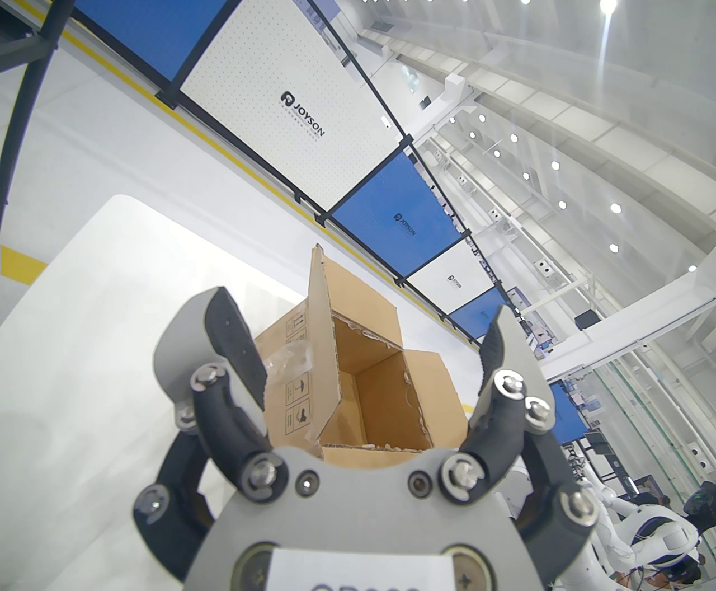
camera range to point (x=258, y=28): 158.5 cm
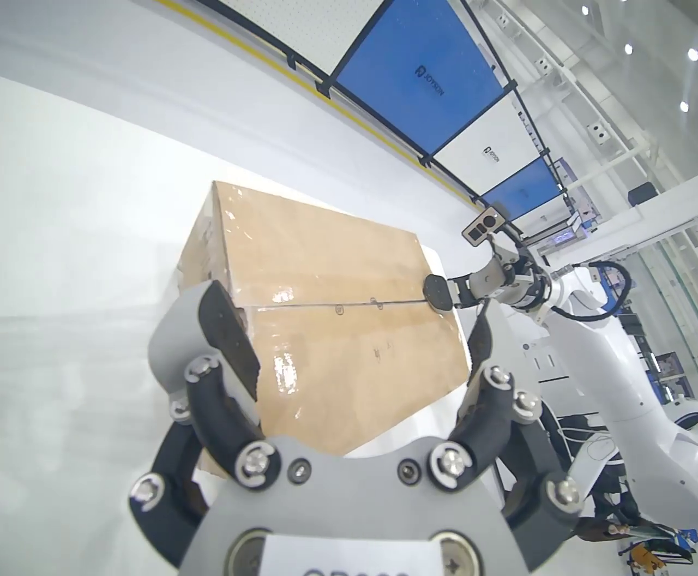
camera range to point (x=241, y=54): 158.4 cm
